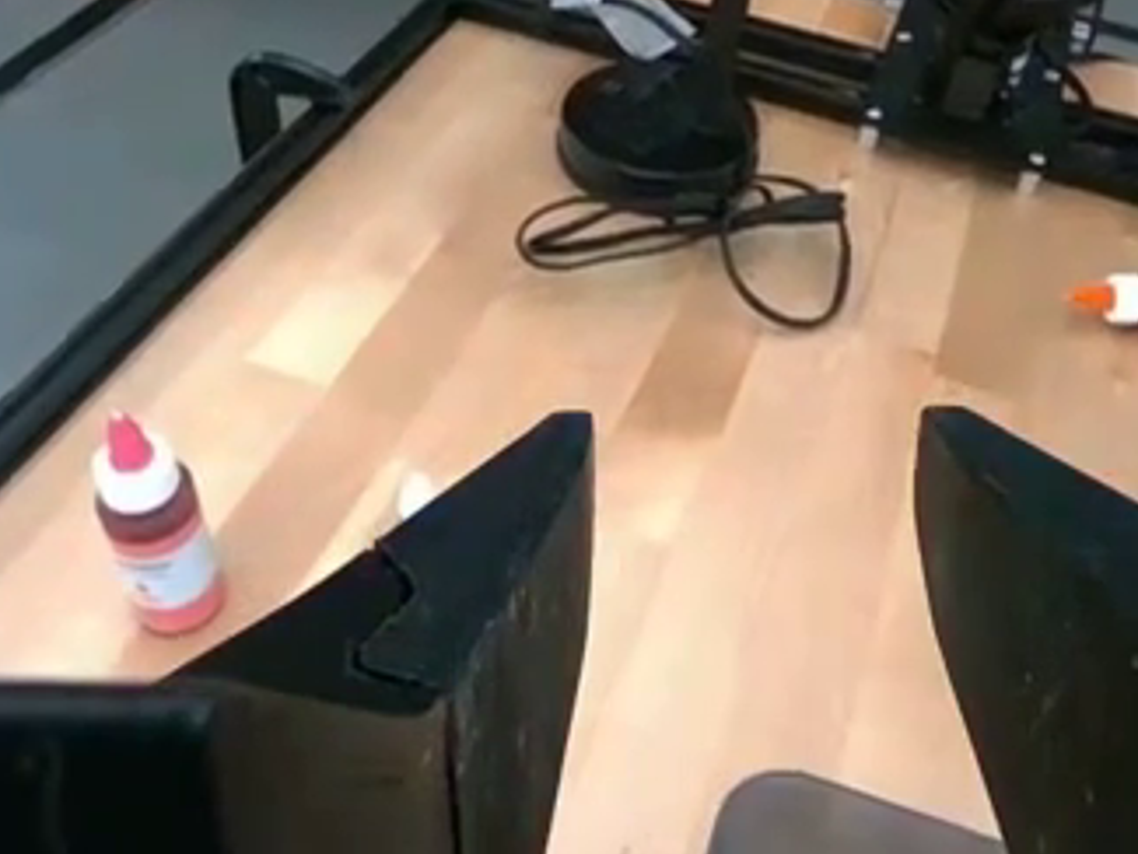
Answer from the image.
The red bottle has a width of 3.3 cm.
